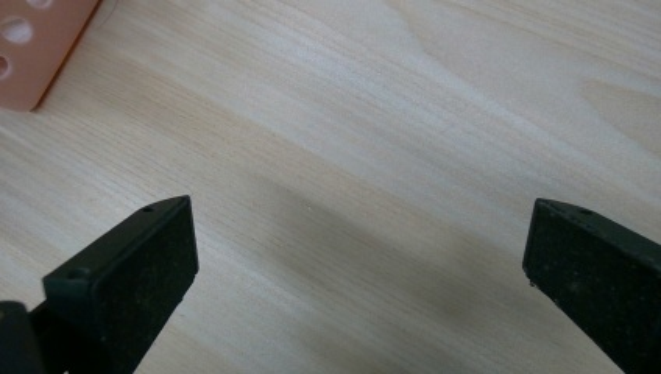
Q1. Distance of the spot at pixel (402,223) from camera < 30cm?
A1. Yes

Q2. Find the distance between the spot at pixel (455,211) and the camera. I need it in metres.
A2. 0.119m

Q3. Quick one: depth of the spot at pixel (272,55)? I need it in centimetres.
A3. 13.5cm

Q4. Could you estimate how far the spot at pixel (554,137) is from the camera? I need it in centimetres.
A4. 11.8cm

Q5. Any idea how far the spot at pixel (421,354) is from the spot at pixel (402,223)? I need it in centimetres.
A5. 4.5cm

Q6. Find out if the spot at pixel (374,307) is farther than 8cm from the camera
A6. Yes

